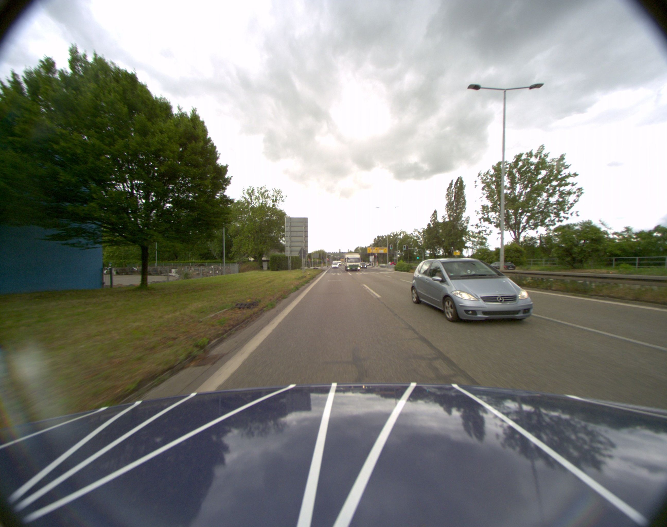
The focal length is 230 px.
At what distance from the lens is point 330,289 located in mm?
14550

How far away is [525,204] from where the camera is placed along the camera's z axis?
116 feet

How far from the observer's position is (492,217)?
140 feet

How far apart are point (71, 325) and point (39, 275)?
1063 cm

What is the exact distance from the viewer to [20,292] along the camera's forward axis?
11195 millimetres

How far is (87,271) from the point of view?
46.7 ft

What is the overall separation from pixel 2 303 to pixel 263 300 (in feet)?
32.8

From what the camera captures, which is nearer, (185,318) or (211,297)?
(185,318)

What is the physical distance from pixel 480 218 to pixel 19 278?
53491 millimetres

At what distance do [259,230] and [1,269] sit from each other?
33.7 metres

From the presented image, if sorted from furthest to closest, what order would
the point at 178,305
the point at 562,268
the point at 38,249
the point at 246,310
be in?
the point at 562,268 > the point at 38,249 > the point at 178,305 > the point at 246,310

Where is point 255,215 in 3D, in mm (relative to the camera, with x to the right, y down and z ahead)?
(-13065, -8298, 38582)

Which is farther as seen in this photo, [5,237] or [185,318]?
[5,237]

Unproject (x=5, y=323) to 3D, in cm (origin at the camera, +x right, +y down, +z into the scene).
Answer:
(-837, 146, 596)

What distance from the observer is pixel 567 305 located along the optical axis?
743cm

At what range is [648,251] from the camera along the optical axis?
86.0 feet

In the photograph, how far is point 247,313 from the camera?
735 cm

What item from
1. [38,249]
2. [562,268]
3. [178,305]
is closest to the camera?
[178,305]

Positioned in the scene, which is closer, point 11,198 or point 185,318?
point 185,318

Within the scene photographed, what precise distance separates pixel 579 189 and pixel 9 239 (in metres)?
54.9

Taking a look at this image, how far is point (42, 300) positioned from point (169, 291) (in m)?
4.44

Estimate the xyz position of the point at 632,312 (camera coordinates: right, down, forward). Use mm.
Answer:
(8127, 1262, 6394)

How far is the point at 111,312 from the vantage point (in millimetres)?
7333
